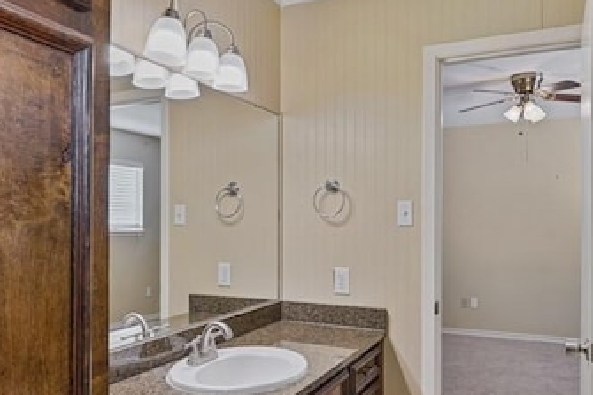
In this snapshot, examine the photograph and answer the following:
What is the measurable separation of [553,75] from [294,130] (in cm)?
289

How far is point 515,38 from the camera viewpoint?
7.43 ft

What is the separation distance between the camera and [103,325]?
813mm

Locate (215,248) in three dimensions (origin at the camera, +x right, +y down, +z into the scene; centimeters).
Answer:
(-39, 25, 241)

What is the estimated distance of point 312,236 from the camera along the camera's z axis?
2608 mm

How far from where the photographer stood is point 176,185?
7.16ft

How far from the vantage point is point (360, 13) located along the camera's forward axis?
8.48 feet

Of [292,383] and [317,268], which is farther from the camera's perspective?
[317,268]

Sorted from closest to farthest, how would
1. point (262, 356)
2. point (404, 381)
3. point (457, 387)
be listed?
point (262, 356) → point (404, 381) → point (457, 387)

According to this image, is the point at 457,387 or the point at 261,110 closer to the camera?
the point at 261,110

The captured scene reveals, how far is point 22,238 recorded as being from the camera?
26.8 inches

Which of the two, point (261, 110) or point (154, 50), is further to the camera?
point (261, 110)

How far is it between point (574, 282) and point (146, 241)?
4.90 metres

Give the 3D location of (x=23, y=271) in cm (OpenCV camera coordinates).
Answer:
(-37, 10, 68)

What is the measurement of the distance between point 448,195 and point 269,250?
3.94m

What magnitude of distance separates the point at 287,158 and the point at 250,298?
76 cm

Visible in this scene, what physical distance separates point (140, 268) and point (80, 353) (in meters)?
1.22

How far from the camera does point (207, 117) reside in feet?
7.71

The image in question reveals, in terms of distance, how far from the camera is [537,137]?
5.58m

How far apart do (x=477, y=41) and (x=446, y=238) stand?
3989 millimetres

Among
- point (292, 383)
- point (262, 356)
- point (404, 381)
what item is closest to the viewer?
point (292, 383)

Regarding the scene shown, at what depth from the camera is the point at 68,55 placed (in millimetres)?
766

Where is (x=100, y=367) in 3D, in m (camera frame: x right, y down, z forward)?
(-0.31, 0.27, 0.79)
